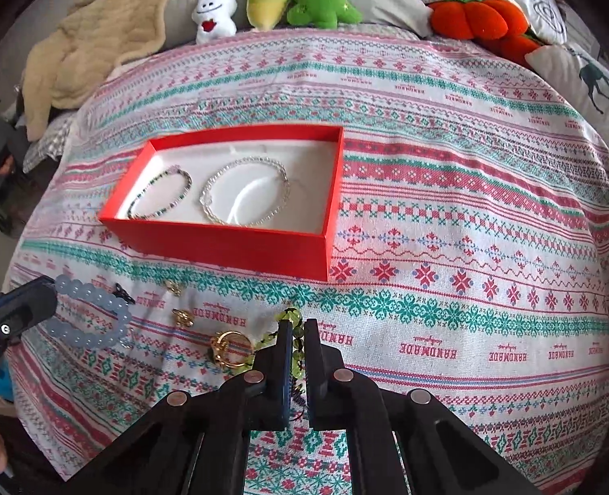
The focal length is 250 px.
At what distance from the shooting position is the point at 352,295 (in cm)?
14.8

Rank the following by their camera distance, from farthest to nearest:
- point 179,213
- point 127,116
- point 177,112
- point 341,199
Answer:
point 127,116 → point 177,112 → point 341,199 → point 179,213

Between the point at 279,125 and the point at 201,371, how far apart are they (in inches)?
7.14

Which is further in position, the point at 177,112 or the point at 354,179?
the point at 177,112

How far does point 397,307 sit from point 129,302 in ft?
0.692

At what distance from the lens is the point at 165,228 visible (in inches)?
5.41

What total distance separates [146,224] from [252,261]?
7.6cm

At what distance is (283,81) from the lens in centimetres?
27.4

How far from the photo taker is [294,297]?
153 millimetres

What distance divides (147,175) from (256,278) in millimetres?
144

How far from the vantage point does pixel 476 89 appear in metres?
0.239

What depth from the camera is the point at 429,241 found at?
0.551 feet

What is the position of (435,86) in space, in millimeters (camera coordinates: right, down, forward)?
(177, -221, 251)

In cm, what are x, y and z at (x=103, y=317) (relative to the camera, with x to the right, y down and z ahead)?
(-18.1, 6.0, 16.3)

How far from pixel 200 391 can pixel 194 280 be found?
80mm

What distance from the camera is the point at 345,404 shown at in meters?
0.065

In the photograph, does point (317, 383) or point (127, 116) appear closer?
point (317, 383)

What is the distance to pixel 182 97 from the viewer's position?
0.314 m

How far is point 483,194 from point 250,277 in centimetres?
20.7

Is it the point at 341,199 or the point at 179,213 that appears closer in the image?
the point at 179,213

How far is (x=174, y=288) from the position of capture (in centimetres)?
17.0

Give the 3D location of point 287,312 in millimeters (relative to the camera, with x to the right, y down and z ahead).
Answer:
(-10, 39, 147)

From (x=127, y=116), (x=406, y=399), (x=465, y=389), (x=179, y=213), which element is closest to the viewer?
(x=406, y=399)
